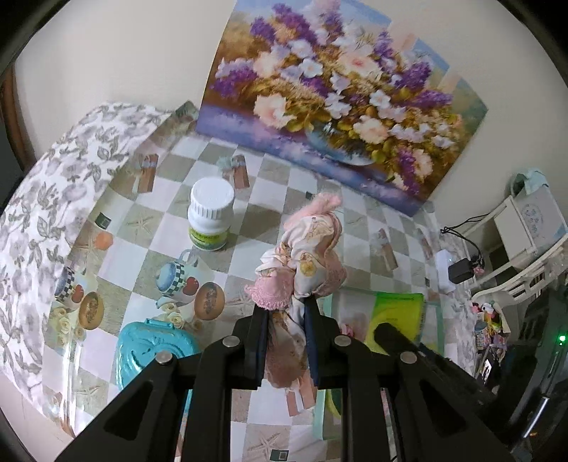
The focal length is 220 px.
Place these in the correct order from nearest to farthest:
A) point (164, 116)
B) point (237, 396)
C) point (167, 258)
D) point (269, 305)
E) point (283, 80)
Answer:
1. point (269, 305)
2. point (237, 396)
3. point (167, 258)
4. point (283, 80)
5. point (164, 116)

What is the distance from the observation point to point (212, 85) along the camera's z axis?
13.22 inches

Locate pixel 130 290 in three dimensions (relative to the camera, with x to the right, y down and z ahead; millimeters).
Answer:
(-206, 63, 236)

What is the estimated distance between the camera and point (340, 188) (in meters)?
0.47

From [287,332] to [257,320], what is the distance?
19 millimetres

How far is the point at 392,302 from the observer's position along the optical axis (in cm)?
16.3

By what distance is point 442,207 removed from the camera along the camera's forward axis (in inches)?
23.22

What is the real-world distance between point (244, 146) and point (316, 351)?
45.1 centimetres

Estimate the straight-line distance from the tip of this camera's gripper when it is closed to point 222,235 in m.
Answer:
0.17

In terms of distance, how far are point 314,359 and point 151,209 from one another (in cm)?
33.2

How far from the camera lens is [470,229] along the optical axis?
609 millimetres

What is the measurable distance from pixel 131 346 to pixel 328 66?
501mm

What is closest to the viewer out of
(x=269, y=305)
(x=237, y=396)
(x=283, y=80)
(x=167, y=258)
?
(x=269, y=305)

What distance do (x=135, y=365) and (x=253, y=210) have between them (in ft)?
0.96

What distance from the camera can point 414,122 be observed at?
353mm

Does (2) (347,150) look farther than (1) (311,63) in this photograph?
Yes

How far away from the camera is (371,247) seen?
41.5 cm

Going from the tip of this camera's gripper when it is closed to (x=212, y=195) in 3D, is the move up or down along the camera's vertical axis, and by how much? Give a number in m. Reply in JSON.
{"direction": "up", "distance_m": 0.088}

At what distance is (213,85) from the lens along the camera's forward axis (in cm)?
33.7

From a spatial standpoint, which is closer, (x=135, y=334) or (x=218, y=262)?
(x=135, y=334)

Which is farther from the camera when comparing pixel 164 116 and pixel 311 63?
pixel 164 116

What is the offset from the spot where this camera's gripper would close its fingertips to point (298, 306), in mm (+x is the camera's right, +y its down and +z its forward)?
(8, -3, -23)

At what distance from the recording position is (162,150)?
1.160 ft

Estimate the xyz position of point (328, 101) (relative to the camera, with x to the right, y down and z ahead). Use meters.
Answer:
(0.088, -0.279, 0.354)

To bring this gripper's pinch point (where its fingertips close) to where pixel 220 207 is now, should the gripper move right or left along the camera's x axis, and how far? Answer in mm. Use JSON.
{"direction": "left", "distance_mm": 67}

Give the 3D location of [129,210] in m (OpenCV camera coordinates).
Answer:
(-0.245, -0.053, 0.281)

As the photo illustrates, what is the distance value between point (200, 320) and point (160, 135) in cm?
36.5
